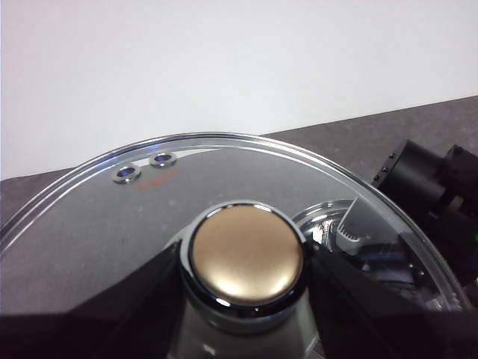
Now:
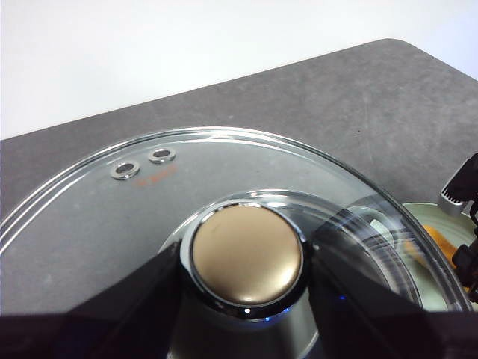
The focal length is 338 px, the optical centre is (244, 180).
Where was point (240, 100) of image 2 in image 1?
[346, 137]
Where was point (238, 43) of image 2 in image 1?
[350, 90]
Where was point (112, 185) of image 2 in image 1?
moved
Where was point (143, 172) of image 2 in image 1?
moved
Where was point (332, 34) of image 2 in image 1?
[441, 86]
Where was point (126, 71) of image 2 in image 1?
[255, 107]
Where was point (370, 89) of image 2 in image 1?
[477, 136]
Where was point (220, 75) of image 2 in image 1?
[330, 116]
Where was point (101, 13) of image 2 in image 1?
[246, 63]
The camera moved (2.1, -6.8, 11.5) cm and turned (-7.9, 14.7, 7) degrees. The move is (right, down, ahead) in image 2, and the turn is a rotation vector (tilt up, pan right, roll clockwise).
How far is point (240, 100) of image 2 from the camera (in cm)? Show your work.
In image 1: (346, 137)
Lens distortion: small
Corrected for the turn = (346, 137) rotated by (7.9, -14.7, -7) degrees = (249, 84)
Parallax in y = 84 - 100 = -16 px
Pixels from centre = 84 - 180 = -96 px
Depth = (focal length * move down - pixels from centre * move ahead) / parallax = (338 * (-6.8) - (-96) * 11.5) / (-16) = (-2298.4 - (-1104)) / (-16) = -1194.4 / (-16) = 74.7 cm
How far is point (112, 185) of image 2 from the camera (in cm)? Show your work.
In image 1: it moved, so can't triangulate
Depth: about 17.7 cm
